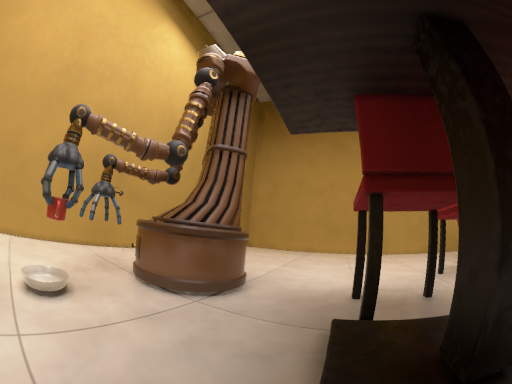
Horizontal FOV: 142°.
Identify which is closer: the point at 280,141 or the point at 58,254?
the point at 58,254

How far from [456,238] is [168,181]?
13.994 ft

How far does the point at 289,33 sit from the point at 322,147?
3538mm

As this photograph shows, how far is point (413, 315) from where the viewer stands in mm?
471

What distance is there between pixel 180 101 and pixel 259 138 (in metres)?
2.298

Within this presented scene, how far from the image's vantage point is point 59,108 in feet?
2.999

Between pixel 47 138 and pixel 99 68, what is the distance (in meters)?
0.741

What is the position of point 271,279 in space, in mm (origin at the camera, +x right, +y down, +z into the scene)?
(93, 526, 1162)

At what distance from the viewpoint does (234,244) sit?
0.871m

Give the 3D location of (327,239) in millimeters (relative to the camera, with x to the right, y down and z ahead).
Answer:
(1212, 805, 3291)

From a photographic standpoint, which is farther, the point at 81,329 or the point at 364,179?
the point at 364,179

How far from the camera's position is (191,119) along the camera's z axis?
81.5 centimetres

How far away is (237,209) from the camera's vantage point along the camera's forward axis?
96.9cm

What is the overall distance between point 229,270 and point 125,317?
19.32 inches

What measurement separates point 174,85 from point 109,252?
1.874 m

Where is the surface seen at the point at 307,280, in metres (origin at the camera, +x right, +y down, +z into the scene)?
(0.317, 0.545, 1.164)

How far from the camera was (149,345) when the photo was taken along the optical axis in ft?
1.029

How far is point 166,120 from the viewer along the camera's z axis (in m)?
1.980

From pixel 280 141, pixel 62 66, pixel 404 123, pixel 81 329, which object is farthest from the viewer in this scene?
pixel 280 141

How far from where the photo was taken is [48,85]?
78.1cm

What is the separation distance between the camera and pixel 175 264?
0.726 m

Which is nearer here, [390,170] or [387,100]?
[390,170]

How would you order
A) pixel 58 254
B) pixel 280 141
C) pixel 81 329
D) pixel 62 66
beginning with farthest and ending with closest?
1. pixel 280 141
2. pixel 62 66
3. pixel 58 254
4. pixel 81 329
